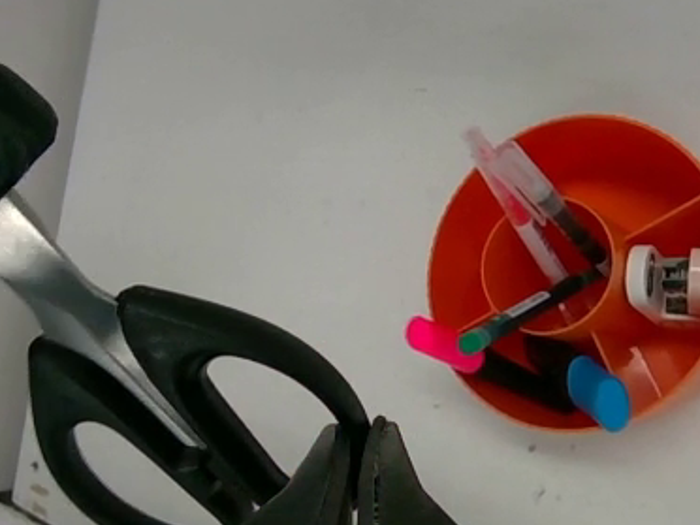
[request] What distance is there between the central cup seen at (529, 213) and the blue-capped marker seen at (599, 394)? (Unit: mm) No need to be exact. Write numbers in words.
[reply] Eighty-two millimetres.
[request] Hey, which is nearer the camera, the central cup seen at (529, 213) or the spot at pixel (232, 15)?
[reply] The central cup seen at (529, 213).
[request] Is the spot at pixel (268, 315) farther from the camera than the organiser seen at (670, 168), or is it the other way around?
[reply] The spot at pixel (268, 315).
[request] How far would I have to move to get from the spot at pixel (300, 294) to the organiser seen at (670, 168) in a straight line? (Unit: mm) No need to be exact. Write numbers in words.
[reply] Two hundred ninety-one millimetres.
[request] What's the depth of the spot at pixel (401, 313) in this frame? (Unit: mm) No need to be exact. Write numbers in words.
[reply] Five hundred four millimetres.
